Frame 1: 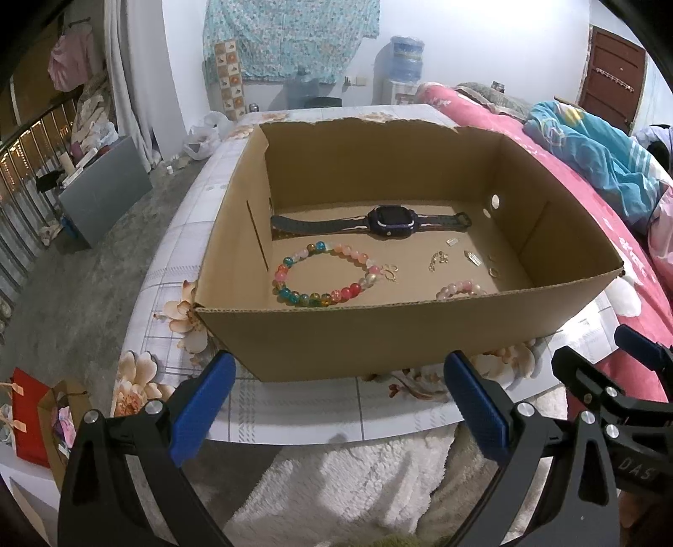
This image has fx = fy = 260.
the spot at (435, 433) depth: 16.8 centimetres.
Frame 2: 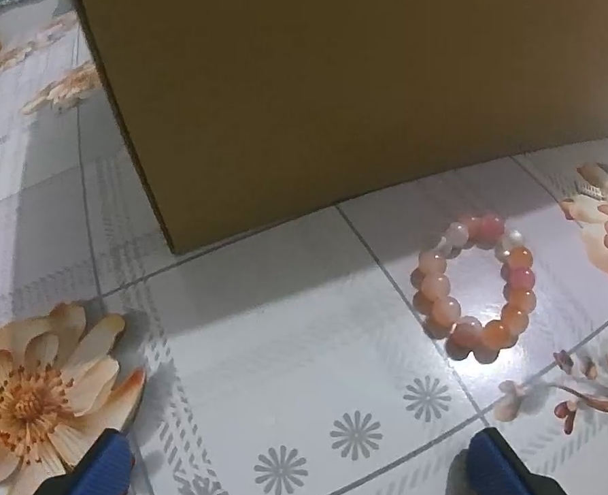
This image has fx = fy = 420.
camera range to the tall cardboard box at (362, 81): 13.1 centimetres.
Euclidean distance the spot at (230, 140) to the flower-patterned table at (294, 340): 6.8 centimetres.
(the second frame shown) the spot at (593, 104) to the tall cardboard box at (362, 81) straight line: 15.4 centimetres.
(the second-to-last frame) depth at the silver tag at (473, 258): 26.2 centimetres.
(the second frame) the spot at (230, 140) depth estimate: 12.9 centimetres.
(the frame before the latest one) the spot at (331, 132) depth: 24.0 centimetres.
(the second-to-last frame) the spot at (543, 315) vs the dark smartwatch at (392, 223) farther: The dark smartwatch at (392, 223).
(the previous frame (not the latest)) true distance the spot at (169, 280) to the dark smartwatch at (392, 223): 25.5 centimetres.
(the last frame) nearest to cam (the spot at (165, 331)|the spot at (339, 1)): The spot at (339, 1).
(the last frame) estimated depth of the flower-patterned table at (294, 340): 13.4 centimetres.
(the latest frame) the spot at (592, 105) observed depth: 18.4 centimetres.
